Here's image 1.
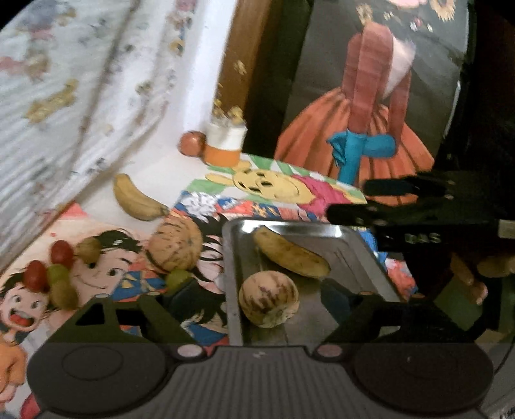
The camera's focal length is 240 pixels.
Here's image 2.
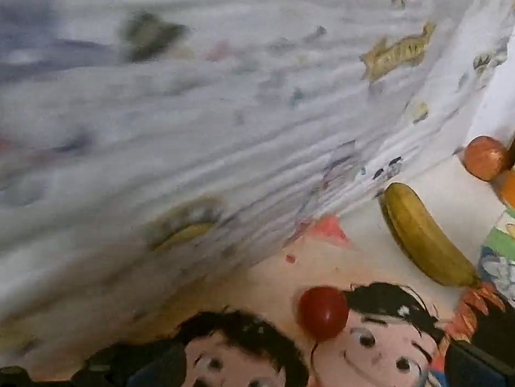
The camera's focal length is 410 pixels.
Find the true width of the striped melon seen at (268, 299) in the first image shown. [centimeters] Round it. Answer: 5 centimeters
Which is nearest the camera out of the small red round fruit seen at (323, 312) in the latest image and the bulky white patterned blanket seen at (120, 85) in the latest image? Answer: The bulky white patterned blanket, it seems.
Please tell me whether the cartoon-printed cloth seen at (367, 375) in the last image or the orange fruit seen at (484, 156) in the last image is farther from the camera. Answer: It would be the orange fruit.
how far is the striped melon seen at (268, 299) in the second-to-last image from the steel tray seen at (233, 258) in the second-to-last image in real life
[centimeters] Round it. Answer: Roughly 9 centimeters.
